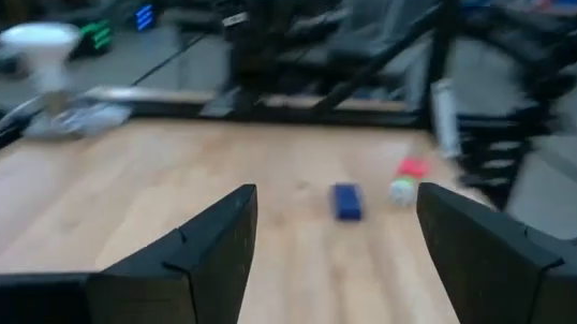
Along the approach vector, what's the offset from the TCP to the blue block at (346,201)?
11.2 in
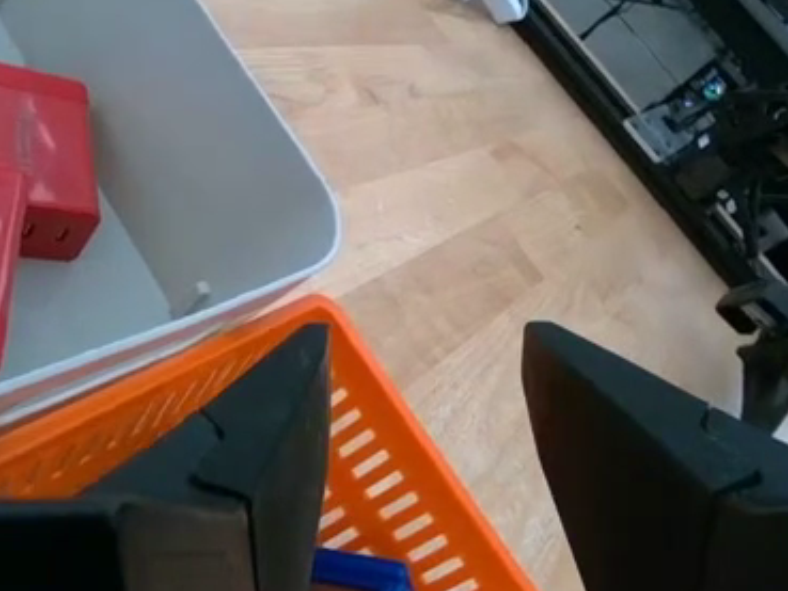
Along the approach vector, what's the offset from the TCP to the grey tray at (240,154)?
4.3 in
